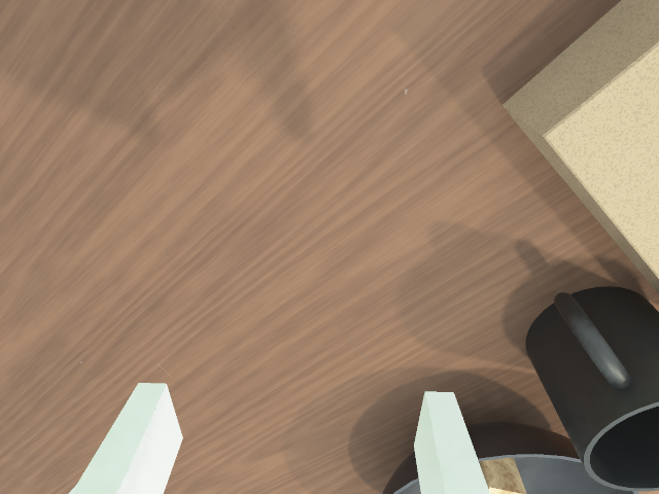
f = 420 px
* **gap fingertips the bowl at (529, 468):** 33.2 centimeters
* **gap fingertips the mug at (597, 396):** 17.8 centimeters
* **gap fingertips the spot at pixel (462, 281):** 17.3 centimeters
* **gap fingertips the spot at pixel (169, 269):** 17.4 centimeters
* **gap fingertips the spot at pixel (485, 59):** 17.3 centimeters
